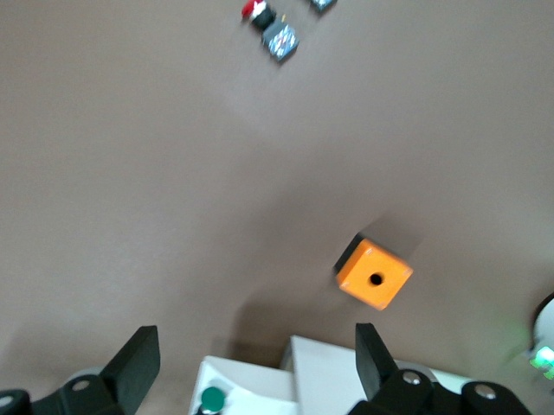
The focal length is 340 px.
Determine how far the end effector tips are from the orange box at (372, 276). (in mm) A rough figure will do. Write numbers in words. Three hundred sixty millimetres.
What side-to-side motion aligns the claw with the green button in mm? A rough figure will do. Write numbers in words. Eighty-three millimetres left.
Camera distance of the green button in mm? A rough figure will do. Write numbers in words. Four hundred eighty-one millimetres.
